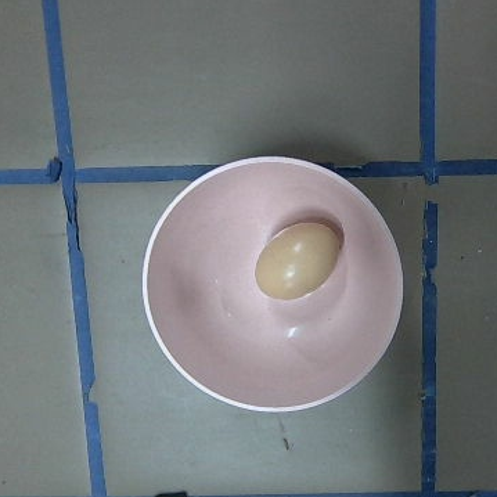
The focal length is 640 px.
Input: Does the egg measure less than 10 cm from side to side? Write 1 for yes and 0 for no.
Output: 1
